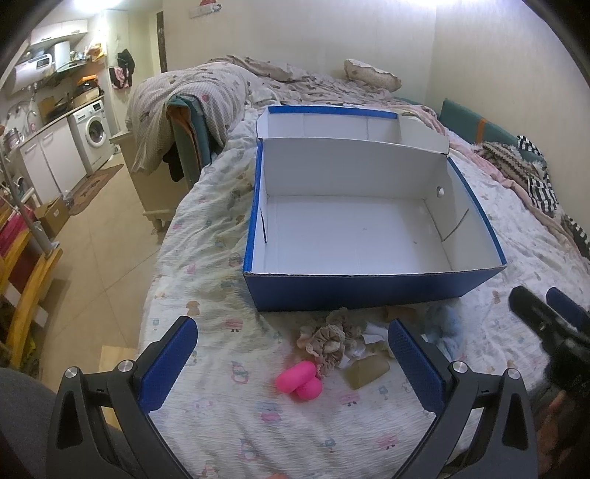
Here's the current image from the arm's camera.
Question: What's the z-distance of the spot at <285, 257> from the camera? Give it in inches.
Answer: I'd estimate 13.7 inches.

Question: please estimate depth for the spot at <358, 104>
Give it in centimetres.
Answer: That's 116.2 centimetres.

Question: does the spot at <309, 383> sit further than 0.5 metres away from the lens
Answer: no

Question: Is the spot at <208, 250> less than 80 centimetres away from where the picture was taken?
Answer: yes

